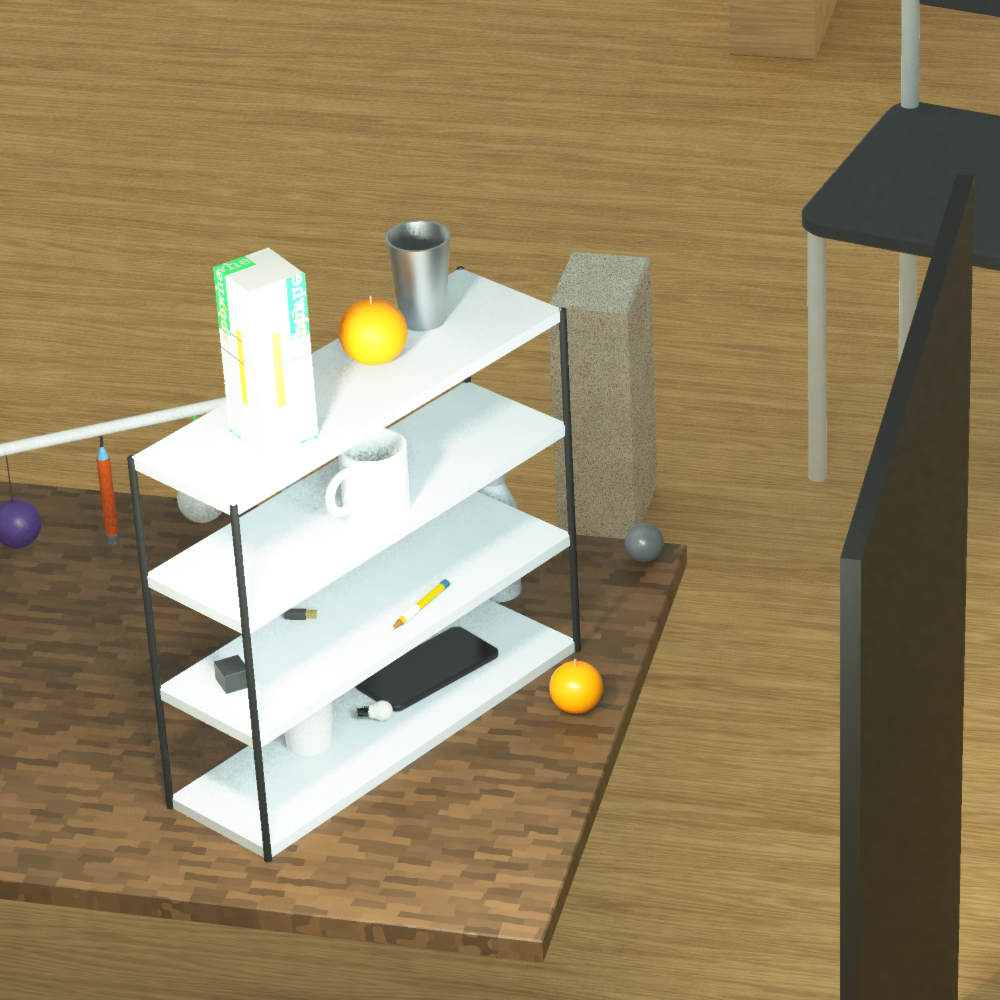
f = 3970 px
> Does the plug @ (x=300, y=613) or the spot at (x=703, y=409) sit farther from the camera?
The spot at (x=703, y=409).
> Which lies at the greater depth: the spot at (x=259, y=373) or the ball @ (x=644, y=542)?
The ball @ (x=644, y=542).
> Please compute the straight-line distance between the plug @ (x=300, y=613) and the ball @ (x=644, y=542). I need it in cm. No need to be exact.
51 cm.
